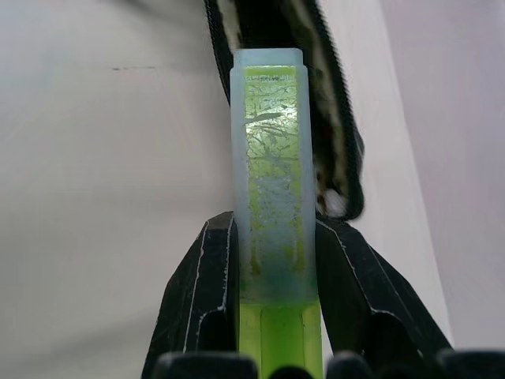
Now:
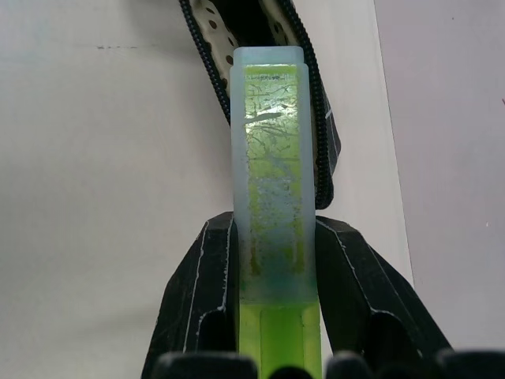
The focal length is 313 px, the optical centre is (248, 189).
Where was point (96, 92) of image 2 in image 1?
[114, 117]
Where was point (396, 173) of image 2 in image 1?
[417, 183]
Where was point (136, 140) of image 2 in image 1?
[158, 166]
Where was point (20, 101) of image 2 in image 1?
[34, 131]
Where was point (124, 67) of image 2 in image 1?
[142, 89]
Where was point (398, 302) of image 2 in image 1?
on the gripper
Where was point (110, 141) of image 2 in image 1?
[131, 169]
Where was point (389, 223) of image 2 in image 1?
[415, 236]
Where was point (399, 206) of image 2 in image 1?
[423, 217]
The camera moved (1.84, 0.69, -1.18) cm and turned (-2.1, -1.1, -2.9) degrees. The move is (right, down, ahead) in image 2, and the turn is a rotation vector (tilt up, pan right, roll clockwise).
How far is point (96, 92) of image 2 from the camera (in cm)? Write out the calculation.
Match in image 1: (114, 117)
Lens distortion: small
Corrected for the turn = (114, 117) rotated by (2.1, 1.1, 2.9) degrees = (124, 99)
Disparity in x = 124 − 96 = 28 px
Pixels from centre = 124 − 248 = -124 px
Depth = (focal length × move right − pixels from centre × move ahead) / disparity = (313 × 1.84 − (-124) × (-1.18)) / 28 = (575.92 − 146.32) / 28 = 429.6 / 28 = 15.3 cm
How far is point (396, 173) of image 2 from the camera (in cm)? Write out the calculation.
Match in image 1: (417, 183)
Lens distortion: small
Corrected for the turn = (417, 183) rotated by (2.1, 1.1, 2.9) degrees = (425, 180)
Disparity in x = 425 − 396 = 29 px
Pixels from centre = 425 − 248 = 177 px
Depth = (focal length × move right − pixels from centre × move ahead) / disparity = (313 × 1.84 − 177 × (-1.18)) / 29 = (575.92 − (-208.86)) / 29 = 784.78 / 29 = 27.1 cm
